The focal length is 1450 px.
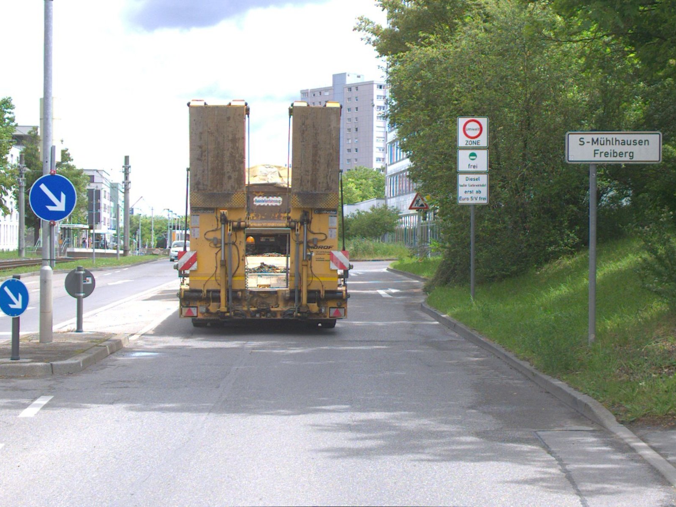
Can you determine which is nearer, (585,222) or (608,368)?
(608,368)

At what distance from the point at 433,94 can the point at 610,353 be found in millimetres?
19322

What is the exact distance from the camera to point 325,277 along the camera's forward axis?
21.2m

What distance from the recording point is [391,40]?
1417 inches

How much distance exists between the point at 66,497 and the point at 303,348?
10.9m

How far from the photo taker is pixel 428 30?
35385 mm

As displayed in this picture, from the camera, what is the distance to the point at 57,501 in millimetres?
8204

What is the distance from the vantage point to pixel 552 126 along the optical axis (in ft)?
105

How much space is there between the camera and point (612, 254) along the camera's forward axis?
101 ft

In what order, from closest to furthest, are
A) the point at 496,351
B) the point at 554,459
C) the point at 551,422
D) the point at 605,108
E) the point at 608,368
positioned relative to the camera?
the point at 554,459 < the point at 551,422 < the point at 608,368 < the point at 496,351 < the point at 605,108

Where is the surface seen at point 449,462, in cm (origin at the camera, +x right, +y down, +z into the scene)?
(75, 140, 977)

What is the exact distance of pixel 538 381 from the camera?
15208 mm

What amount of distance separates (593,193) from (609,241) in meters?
1.14

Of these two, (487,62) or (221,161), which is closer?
(221,161)

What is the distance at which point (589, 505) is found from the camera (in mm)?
8326

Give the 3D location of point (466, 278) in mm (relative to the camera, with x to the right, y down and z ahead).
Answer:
(3092, 604, 34857)

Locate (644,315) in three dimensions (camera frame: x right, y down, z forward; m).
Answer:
(3.83, 0.77, 18.09)

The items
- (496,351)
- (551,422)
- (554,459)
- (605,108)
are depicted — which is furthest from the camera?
(605,108)

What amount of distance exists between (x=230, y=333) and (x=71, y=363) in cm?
631

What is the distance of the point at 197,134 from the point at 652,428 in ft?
36.1

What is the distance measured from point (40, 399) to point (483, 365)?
5.82 meters

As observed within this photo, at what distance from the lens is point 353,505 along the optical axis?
8.18 metres

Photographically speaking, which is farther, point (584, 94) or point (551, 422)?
point (584, 94)
